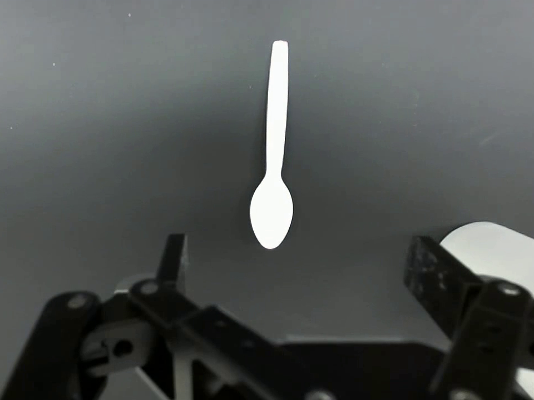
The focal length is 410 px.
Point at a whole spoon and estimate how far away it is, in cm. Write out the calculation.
Location: (277, 133)
Edges: (271, 53), (271, 249)
Size in pixels = 249 − 53 = 196 px
True size ≈ 14.4 cm
Depth = focal length × true size / size in pixels = 410 × 14.4 / 196 = 30.1 cm
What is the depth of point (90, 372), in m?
0.110
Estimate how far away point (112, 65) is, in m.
0.278
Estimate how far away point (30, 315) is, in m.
0.336
